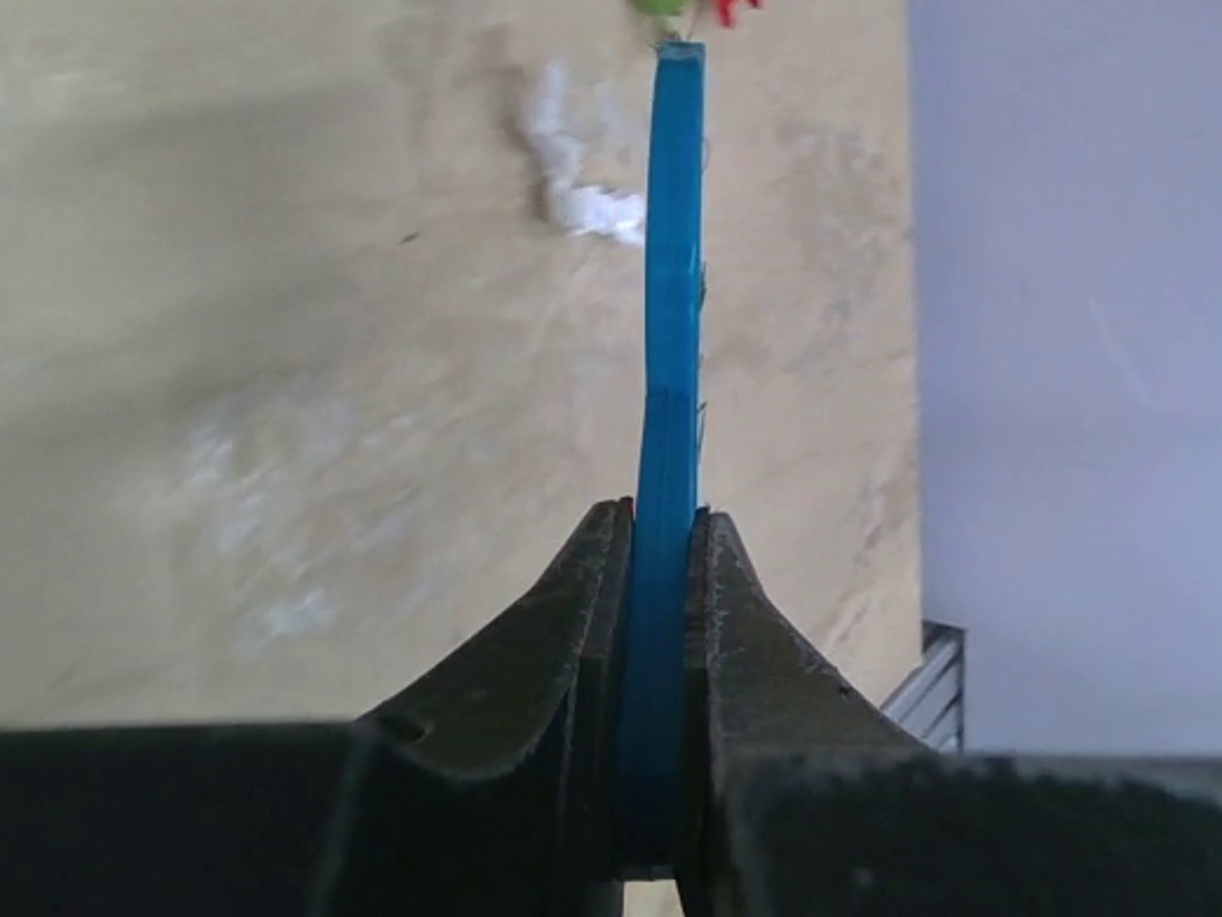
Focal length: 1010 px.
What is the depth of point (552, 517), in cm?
34.9
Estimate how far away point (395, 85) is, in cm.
28.0
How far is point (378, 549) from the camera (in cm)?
29.4
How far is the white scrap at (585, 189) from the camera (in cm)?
34.7
